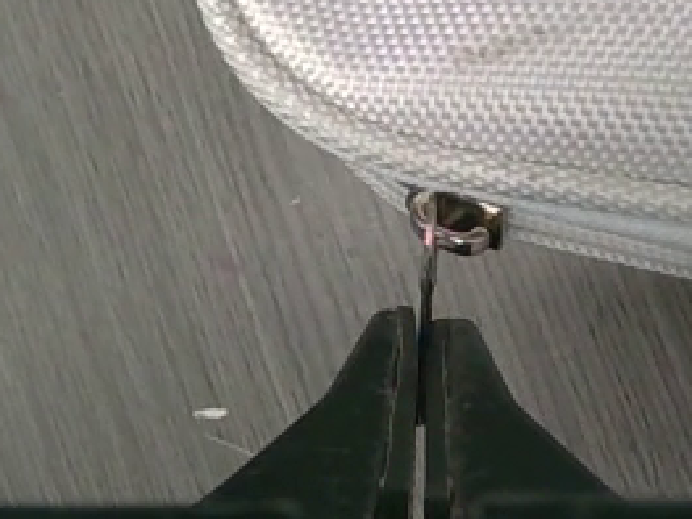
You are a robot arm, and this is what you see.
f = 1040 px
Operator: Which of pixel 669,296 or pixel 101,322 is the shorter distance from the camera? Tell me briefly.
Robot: That's pixel 669,296.
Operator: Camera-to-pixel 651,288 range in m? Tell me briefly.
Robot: I'd estimate 0.210 m.
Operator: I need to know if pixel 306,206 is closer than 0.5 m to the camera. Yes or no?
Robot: yes
